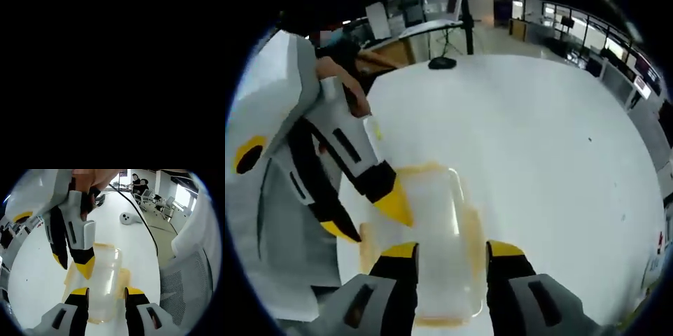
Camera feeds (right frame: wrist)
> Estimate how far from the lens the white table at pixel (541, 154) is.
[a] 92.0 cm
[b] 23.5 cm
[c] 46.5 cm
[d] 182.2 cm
b
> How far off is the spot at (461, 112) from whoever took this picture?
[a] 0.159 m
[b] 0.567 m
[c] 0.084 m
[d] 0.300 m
d
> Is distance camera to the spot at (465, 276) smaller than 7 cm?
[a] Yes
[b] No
b
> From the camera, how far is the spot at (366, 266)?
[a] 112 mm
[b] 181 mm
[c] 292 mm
b
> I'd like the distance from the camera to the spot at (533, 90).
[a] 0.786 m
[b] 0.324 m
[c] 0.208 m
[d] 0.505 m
b
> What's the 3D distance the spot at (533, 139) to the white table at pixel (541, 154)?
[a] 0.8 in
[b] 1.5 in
b
